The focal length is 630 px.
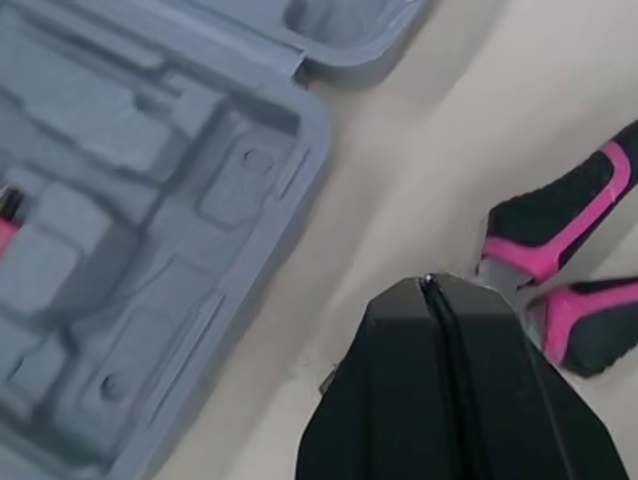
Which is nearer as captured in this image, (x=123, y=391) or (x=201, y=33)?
(x=123, y=391)

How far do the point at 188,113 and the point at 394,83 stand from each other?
0.198ft

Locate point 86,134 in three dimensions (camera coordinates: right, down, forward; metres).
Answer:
(-0.065, -0.030, 0.182)

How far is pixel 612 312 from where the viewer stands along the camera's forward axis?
0.472 ft

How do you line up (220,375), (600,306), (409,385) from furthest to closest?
(220,375), (600,306), (409,385)

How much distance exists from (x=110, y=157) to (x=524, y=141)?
11.6 cm

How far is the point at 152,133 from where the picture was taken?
7.08 inches

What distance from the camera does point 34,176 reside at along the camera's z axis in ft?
0.60

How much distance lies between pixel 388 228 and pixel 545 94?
6.0 cm

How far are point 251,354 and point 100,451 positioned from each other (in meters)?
0.04

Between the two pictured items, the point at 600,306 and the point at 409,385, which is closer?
the point at 409,385

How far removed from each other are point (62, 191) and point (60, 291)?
27mm

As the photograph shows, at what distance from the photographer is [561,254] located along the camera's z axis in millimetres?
150

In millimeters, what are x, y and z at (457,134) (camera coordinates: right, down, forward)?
(40, -30, 178)

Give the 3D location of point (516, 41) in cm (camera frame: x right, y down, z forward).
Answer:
(5.9, -5.9, 18.3)

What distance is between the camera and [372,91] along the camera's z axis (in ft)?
0.60

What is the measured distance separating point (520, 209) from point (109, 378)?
0.11 meters

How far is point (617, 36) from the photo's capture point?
179 mm

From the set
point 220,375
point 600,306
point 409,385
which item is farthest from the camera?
point 220,375

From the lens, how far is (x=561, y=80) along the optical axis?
178mm

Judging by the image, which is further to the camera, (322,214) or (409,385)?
(322,214)

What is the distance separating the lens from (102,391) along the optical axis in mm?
162

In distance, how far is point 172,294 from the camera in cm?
16.5
